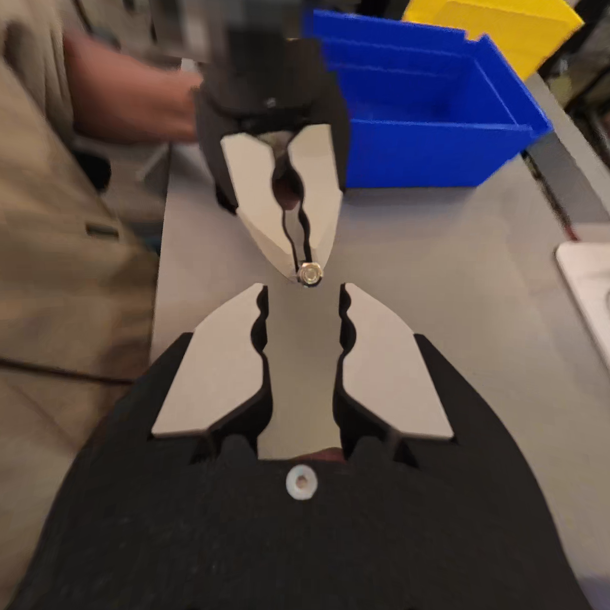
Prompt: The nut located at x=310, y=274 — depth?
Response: The distance between the lens and the nut located at x=310, y=274 is 14.5 centimeters.

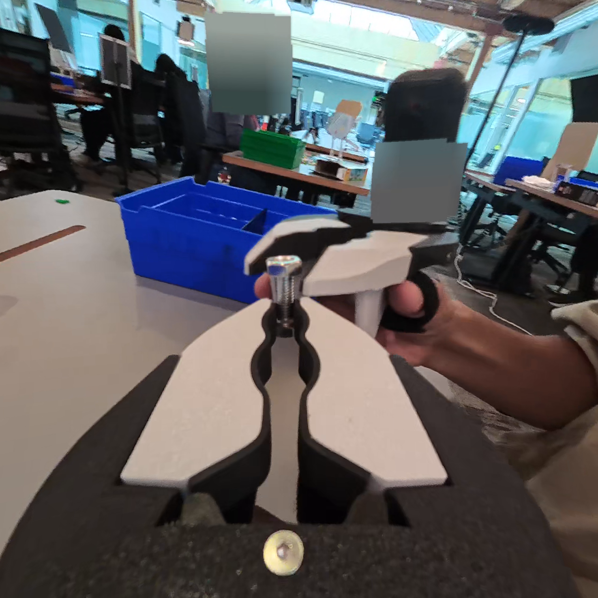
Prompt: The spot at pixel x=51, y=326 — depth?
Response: The distance between the lens and the spot at pixel x=51, y=326 is 32.5 centimeters.

